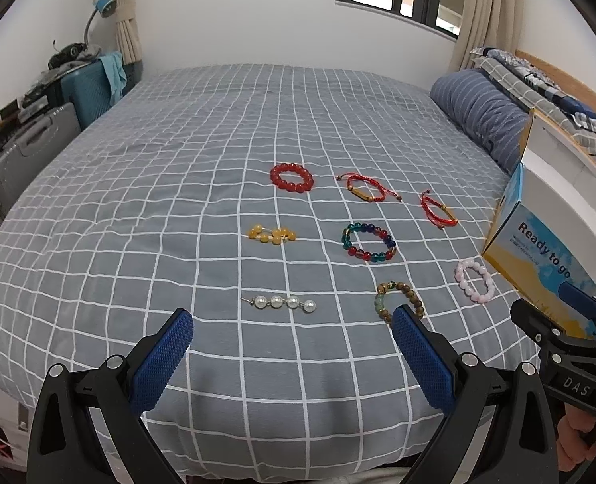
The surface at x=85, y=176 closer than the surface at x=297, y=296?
no
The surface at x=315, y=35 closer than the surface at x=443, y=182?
no
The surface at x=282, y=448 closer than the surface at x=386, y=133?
yes
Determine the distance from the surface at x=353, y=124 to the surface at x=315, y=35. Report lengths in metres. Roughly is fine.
0.69 m
